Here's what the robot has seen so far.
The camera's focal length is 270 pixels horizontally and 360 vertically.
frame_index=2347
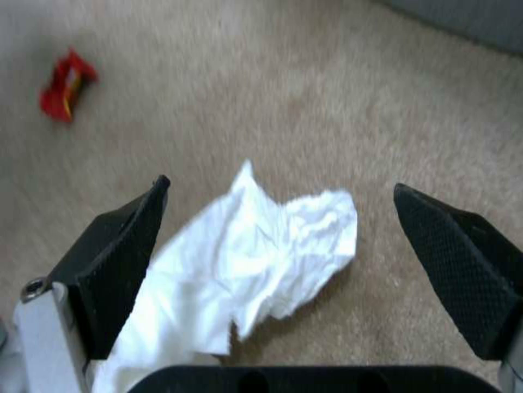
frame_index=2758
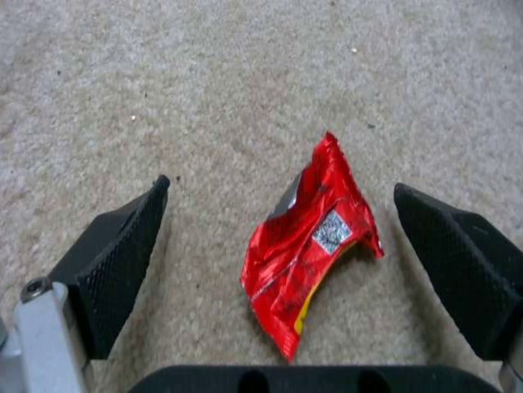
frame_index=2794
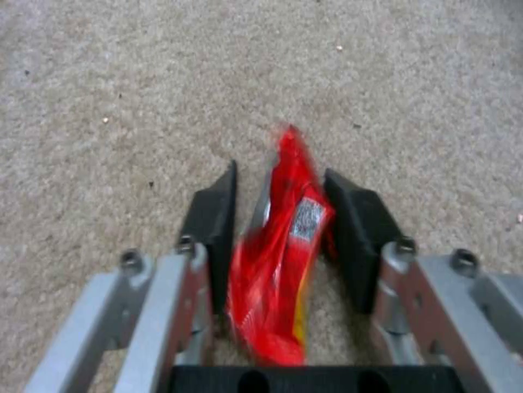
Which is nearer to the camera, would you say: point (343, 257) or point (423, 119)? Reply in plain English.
Weighing point (343, 257) against point (423, 119) for camera distance, the nearer is point (343, 257).
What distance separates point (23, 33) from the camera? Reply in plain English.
The photo places point (23, 33) at a depth of 18.8cm.
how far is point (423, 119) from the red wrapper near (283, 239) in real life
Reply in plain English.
The distance of the red wrapper near (283, 239) from point (423, 119) is about 11.6cm.
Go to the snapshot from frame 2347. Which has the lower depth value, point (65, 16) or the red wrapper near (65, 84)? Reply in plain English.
Between point (65, 16) and the red wrapper near (65, 84), the one more in the foreground is the red wrapper near (65, 84).
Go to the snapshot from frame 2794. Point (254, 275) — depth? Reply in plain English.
The depth of point (254, 275) is 9.7cm.
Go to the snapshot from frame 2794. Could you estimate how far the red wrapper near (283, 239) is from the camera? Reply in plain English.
The z-distance from the camera to the red wrapper near (283, 239) is 9.9cm.
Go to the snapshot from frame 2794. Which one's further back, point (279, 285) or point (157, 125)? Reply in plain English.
When point (279, 285) and point (157, 125) are compared by camera distance, the farther is point (157, 125).
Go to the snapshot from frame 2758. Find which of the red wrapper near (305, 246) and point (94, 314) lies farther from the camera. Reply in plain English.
From the camera's viewpoint, the farther of the red wrapper near (305, 246) and point (94, 314) is the red wrapper near (305, 246).
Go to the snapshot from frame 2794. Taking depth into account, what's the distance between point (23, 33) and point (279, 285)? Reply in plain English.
The segment joining point (23, 33) and point (279, 285) has a length of 23.0cm.
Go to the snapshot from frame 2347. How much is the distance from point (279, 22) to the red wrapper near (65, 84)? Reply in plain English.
The straight-line distance between point (279, 22) and the red wrapper near (65, 84) is 23.2cm.
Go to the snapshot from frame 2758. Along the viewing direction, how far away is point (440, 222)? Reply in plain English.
From the lens, point (440, 222) is about 9.1cm away.
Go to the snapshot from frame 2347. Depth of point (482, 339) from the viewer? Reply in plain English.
Point (482, 339) is at a depth of 7.4cm.
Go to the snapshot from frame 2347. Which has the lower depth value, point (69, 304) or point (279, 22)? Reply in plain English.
Of point (69, 304) and point (279, 22), the one in front from the camera's view is point (69, 304).
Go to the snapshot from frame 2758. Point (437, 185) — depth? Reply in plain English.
Point (437, 185) sits 14.3cm from the camera.
